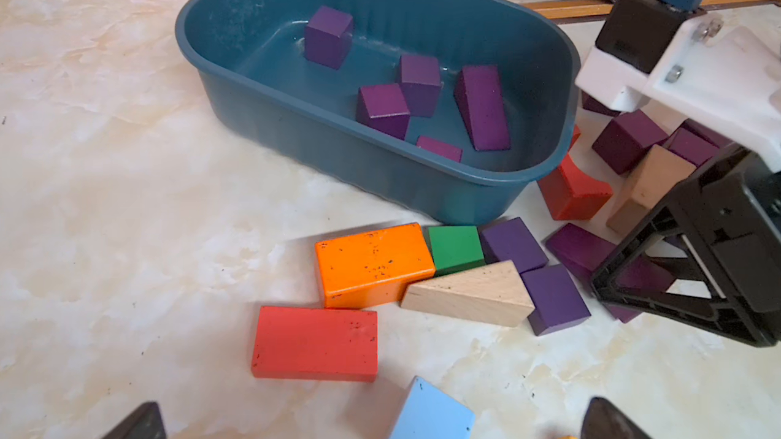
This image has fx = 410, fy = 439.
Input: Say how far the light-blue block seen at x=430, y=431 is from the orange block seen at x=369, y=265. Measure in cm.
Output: ~7.4 cm
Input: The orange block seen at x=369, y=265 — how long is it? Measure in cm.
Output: ~5.8 cm
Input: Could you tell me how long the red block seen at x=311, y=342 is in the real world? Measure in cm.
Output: ~5.9 cm
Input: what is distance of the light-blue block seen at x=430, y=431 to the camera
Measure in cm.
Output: ~17.1 cm
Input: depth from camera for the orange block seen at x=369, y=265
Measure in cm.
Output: ~21.0 cm
